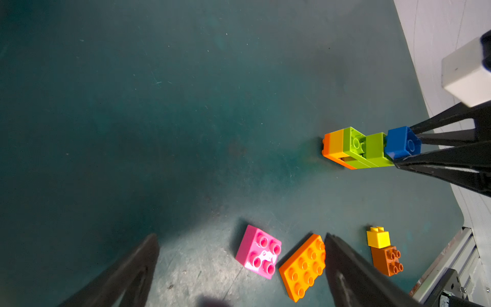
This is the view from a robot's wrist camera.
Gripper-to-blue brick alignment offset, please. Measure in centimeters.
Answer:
17.0 cm right, then 1.2 cm up
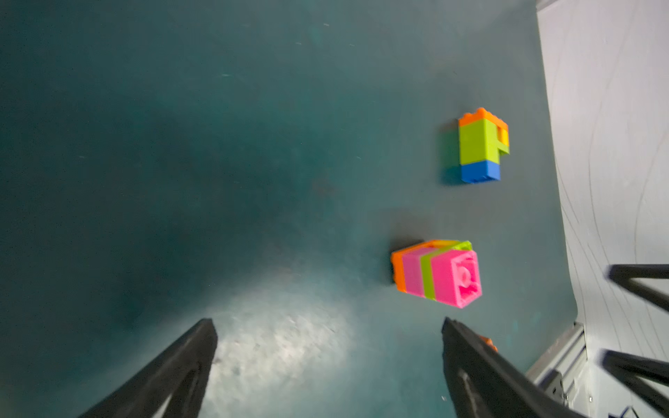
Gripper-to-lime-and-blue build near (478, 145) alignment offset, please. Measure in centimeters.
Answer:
17.3 cm right, then 2.1 cm up
